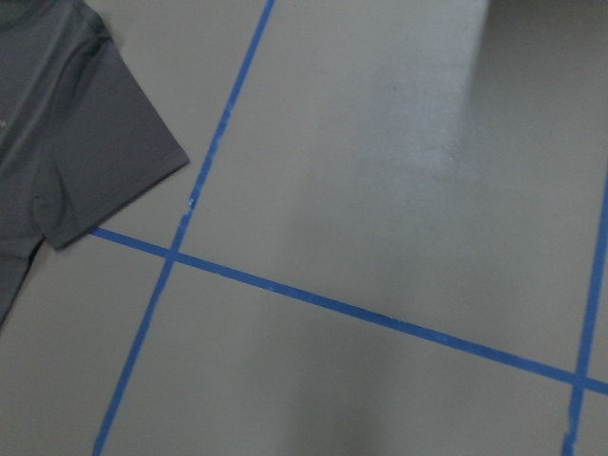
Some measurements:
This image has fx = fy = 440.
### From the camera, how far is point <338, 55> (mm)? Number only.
499

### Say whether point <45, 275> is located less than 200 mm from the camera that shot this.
no

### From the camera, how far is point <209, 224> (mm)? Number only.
465

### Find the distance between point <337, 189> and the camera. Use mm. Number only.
458

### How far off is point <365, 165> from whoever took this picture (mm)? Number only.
461

